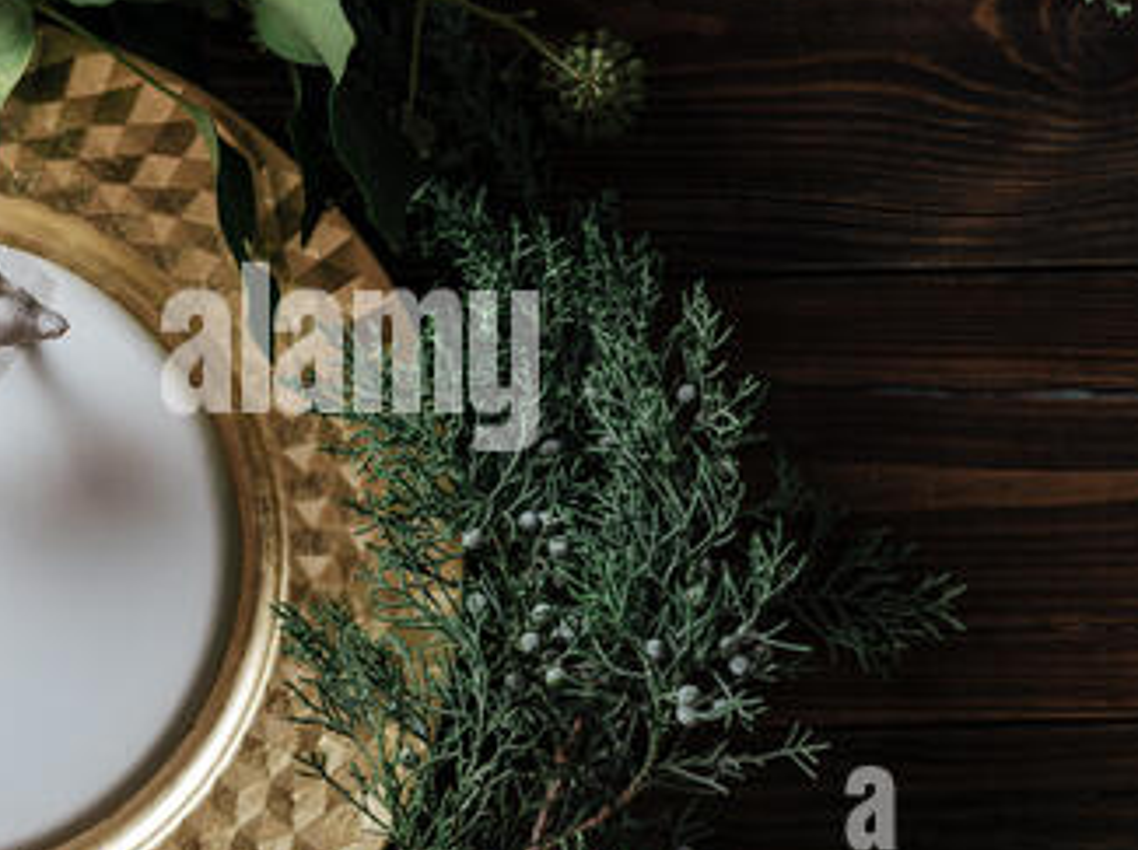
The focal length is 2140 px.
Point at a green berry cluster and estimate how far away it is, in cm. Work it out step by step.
Position in the image: (593, 85)
Edges: (576, 134), (614, 36)
Span in pixels = sqrt((614 - 576)^2 + (134 - 36)^2) = 105 px
Physical span: about 3.2 cm
Depth = focal length * physical span / span in pixels = 2140 * 3.2 / 105 = 65.2 cm
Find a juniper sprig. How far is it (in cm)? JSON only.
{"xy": [579, 596], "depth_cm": 59.7}
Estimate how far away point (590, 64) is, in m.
0.651
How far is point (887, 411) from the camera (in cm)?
69.7
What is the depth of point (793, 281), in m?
0.697
